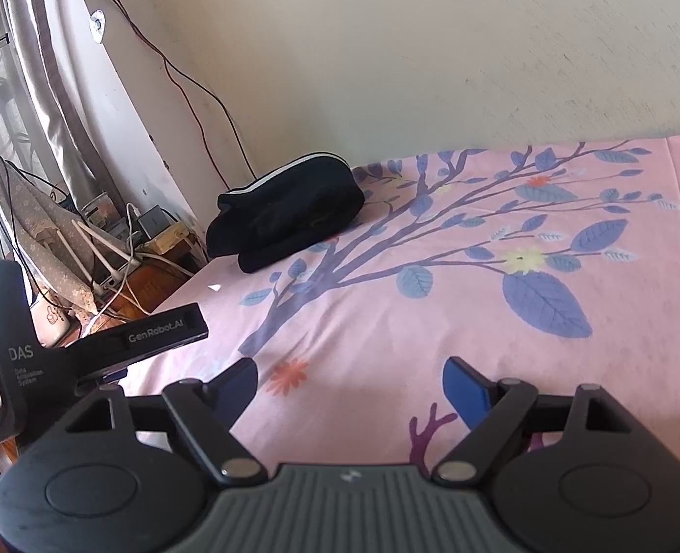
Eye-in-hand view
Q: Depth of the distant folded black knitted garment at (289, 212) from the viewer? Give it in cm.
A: 42.4 cm or so.
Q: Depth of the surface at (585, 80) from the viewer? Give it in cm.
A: 29.0 cm or so.
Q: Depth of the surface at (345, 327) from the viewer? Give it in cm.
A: 25.1 cm or so.
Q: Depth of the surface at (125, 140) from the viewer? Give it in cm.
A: 69.4 cm or so.
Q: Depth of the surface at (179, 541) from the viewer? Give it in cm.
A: 3.7 cm or so.
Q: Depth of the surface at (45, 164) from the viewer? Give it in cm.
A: 104.5 cm or so.
